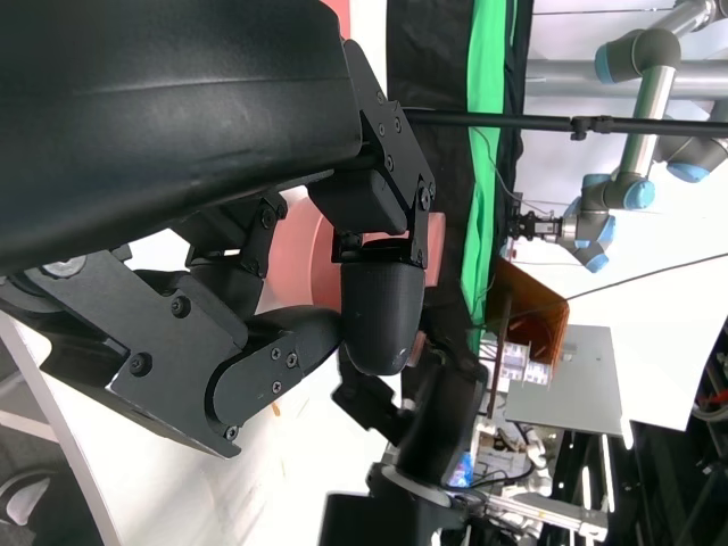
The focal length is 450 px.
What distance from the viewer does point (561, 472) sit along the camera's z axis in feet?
15.385

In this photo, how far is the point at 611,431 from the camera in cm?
131.3

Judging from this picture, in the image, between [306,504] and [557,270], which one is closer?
[306,504]

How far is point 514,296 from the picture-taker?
4.088 ft

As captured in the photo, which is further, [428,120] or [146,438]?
[428,120]

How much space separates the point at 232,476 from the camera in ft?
1.187

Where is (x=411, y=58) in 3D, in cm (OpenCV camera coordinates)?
(7.4, -38.7, 80.9)

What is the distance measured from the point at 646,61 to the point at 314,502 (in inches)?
53.69

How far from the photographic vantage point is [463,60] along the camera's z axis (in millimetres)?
788

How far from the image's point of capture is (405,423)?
29.6 centimetres

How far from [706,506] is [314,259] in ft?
15.709

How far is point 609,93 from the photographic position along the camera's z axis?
163.3cm

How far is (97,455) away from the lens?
0.234 m

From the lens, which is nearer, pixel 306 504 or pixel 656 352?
pixel 306 504

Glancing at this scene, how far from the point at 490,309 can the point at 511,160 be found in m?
0.413

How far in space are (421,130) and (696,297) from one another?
5.692ft

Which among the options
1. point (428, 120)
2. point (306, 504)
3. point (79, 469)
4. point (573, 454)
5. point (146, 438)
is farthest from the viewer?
point (573, 454)

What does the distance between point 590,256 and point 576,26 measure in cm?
102.5

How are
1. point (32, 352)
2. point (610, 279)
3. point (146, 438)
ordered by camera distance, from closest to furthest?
point (32, 352)
point (146, 438)
point (610, 279)

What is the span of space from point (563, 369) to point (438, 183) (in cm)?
95.8

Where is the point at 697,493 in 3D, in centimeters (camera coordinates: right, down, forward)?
(291.4, 195.8, 397.1)

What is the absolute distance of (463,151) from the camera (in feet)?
2.864

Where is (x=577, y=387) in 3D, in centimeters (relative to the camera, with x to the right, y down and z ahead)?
(67.4, 37.2, 145.9)
